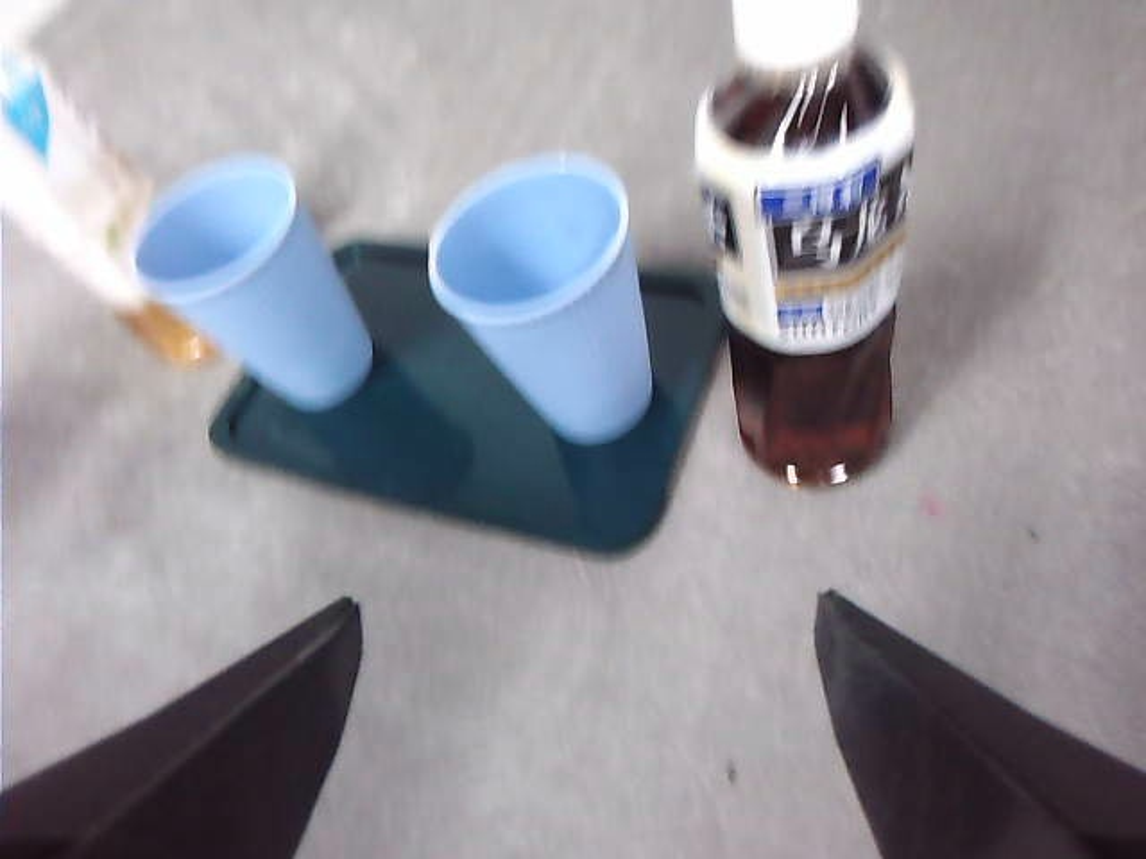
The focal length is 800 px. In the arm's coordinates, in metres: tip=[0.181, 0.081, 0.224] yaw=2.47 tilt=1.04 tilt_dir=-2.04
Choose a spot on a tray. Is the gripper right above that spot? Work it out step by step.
Tray: at (439, 437)
Where the gripper would land: (770, 855)
Error right in the image ≈ -0.141 m
Error up in the image ≈ 0.193 m
Image right, in the arm's axes = (cos(yaw), sin(yaw)) = (cos(2.47), sin(2.47)) = (-0.783, 0.622)
Image up, in the arm's axes = (-sin(yaw), cos(yaw)) = (-0.622, -0.783)
Move = error right * image right + error up * image up = -0.141 * (-0.783, 0.622) + 0.193 * (-0.622, -0.783) = (-0.010, -0.239) m
New position = tip + move = (0.181, 0.081) + (-0.010, -0.239) = (0.171, -0.158) m
Length of the move = sqrt((-0.010)^2 + (-0.239)^2) = 0.239 m
Lined up (within 0.02 m)? 0.239 >= 0.02, so no
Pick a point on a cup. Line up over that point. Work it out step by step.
Cup: at (530, 251)
Where the gripper would land: (770, 855)
Error right in the image ≈ -0.066 m
Error up in the image ≈ 0.235 m
Image right, in the arm's axes = (cos(yaw), sin(yaw)) = (cos(2.47), sin(2.47)) = (-0.783, 0.622)
Image up, in the arm's axes = (-sin(yaw), cos(yaw)) = (-0.622, -0.783)
Move = error right * image right + error up * image up = -0.066 * (-0.783, 0.622) + 0.235 * (-0.622, -0.783) = (-0.094, -0.225) m
New position = tip + move = (0.181, 0.081) + (-0.094, -0.225) = (0.087, -0.144) m
Length of the move = sqrt((-0.094)^2 + (-0.225)^2) = 0.244 m
Lined up already (within 0.02 m)? 0.244 >= 0.02, so no
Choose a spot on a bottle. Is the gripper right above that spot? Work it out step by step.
Bottle: at (806, 138)
Where the gripper would land: (770, 855)
Error right in the image ≈ 0.050 m
Error up in the image ≈ 0.137 m
Image right, in the arm's axes = (cos(yaw), sin(yaw)) = (cos(2.47), sin(2.47)) = (-0.783, 0.622)
Image up, in the arm's axes = (-sin(yaw), cos(yaw)) = (-0.622, -0.783)
Move = error right * image right + error up * image up = 0.050 * (-0.783, 0.622) + 0.137 * (-0.622, -0.783) = (-0.124, -0.076) m
New position = tip + move = (0.181, 0.081) + (-0.124, -0.076) = (0.057, 0.005) m
Length of the move = sqrt((-0.124)^2 + (-0.076)^2) = 0.145 m
Lined up (within 0.02 m)? 0.145 >= 0.02, so no
